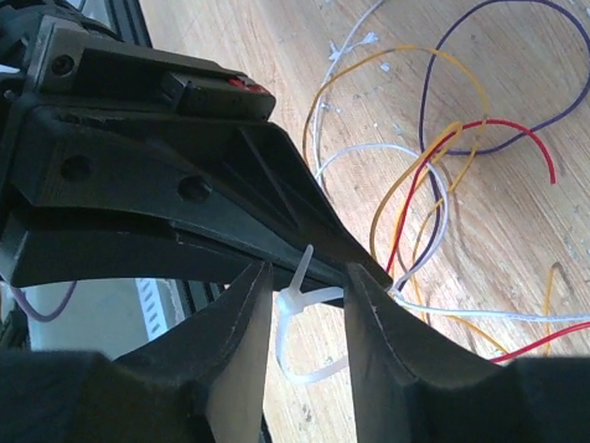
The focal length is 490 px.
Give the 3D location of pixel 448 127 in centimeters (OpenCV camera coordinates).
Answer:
(7.9, -4.9, 24.7)

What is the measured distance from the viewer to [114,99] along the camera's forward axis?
14.7 centimetres

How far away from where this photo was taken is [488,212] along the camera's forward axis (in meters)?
0.228

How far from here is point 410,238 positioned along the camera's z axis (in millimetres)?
261

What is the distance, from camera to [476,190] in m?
0.234

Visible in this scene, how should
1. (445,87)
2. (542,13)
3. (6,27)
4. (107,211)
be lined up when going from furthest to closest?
(445,87), (542,13), (6,27), (107,211)

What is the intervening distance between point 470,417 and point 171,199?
117 mm

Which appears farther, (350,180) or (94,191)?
(350,180)

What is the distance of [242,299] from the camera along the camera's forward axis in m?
0.109

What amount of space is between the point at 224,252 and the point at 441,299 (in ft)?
0.435

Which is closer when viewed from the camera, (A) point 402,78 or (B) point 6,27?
(B) point 6,27

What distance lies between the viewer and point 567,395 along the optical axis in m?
0.032

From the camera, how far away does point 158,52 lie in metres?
0.163

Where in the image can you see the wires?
(495, 122)

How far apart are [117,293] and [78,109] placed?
0.441m

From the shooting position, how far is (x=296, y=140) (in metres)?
0.336

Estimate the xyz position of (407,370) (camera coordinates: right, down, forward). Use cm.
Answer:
(1.6, 2.1, 7.0)

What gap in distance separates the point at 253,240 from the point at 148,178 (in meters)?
0.038
